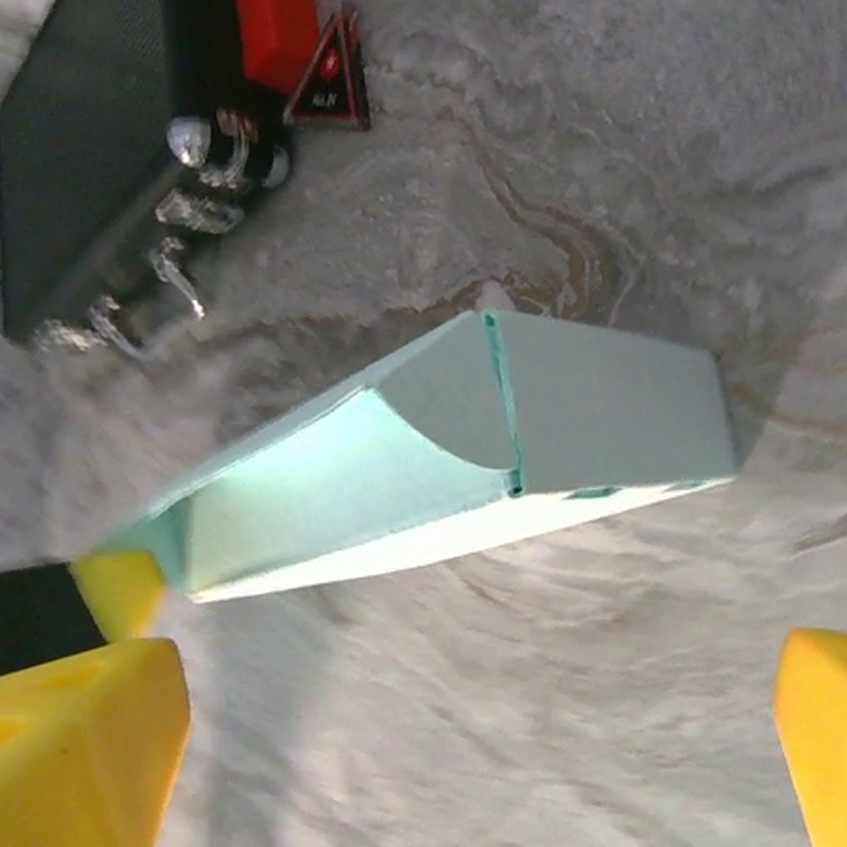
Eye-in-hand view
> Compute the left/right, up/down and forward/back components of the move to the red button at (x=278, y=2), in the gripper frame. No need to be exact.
10cm left, then 9cm up, then 35cm forward
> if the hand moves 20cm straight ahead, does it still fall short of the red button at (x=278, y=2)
Yes
